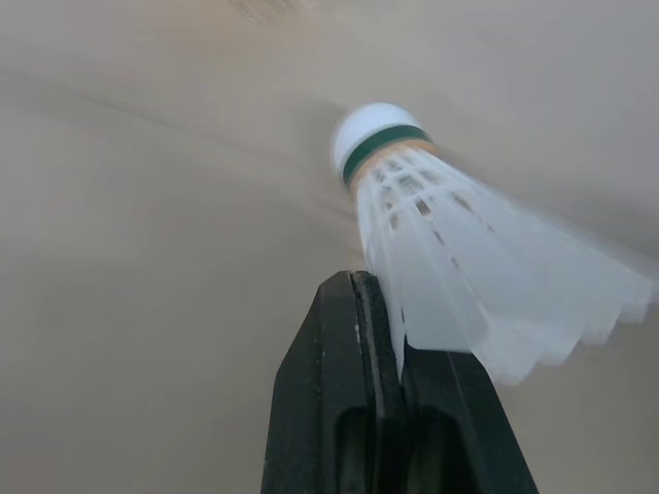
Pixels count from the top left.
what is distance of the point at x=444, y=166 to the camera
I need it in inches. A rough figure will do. 4 in
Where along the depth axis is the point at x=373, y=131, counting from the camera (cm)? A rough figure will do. 12 cm
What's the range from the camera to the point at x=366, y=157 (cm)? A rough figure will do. 11 cm
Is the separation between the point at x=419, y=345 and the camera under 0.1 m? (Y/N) Y
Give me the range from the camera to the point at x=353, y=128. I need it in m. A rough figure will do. 0.12 m
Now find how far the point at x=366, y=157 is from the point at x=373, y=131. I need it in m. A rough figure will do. 0.01 m
